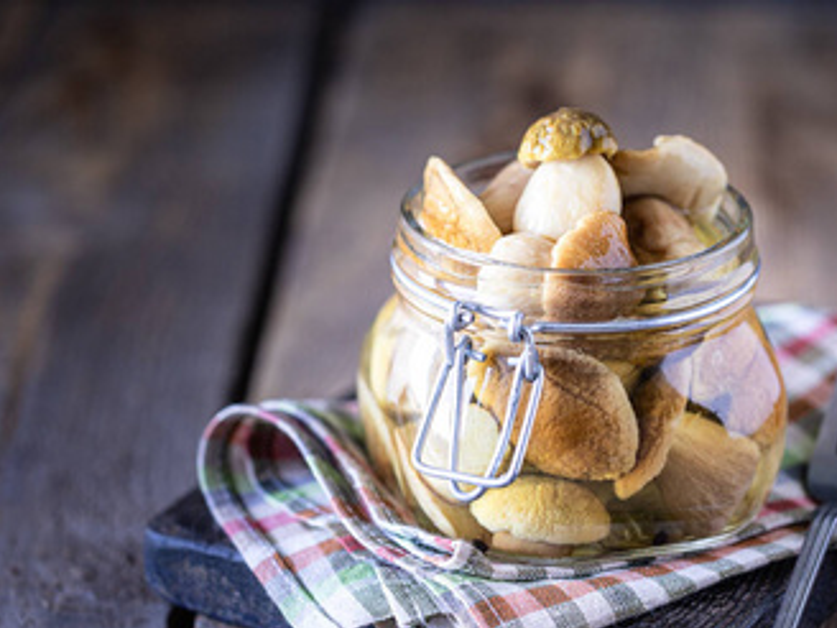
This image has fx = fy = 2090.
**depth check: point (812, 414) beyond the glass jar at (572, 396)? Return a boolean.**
True

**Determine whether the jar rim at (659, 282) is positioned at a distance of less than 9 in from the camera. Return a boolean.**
False

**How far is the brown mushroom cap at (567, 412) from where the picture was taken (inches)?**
18.3 in

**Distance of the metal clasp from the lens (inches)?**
18.4 in

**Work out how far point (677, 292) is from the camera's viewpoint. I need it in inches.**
18.6 in

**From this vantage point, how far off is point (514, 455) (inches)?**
18.3 in

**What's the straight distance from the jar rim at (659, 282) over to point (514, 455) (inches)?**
2.0 in

